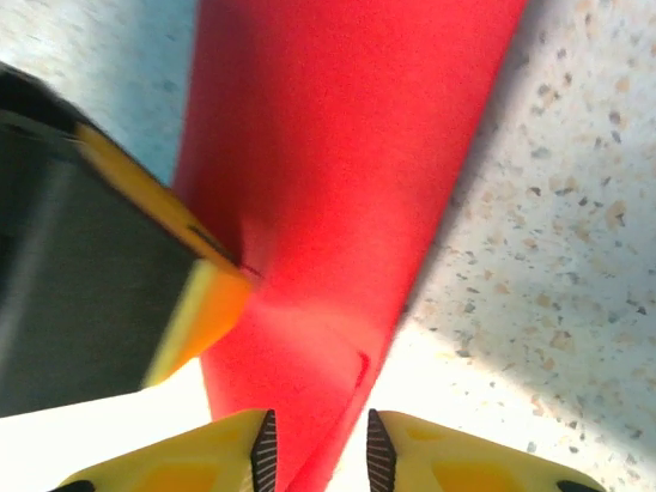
[request] I'm trying to figure out if point (180, 164) or point (654, 47) is closer to the camera. Which?
[reply] point (654, 47)
[request] How much farther off is point (166, 429) than point (267, 217) in cm?
[reply] 3.3 cm
[request] Tell me the distance from the viewpoint to point (648, 353). Give it in cm.
[reply] 9.7 cm
[request] Would point (421, 489) be farther from the viewpoint than point (0, 377)? True or false?
[reply] false
[request] How far is point (421, 489) away from point (648, 353) in cm?
[reply] 6.7 cm
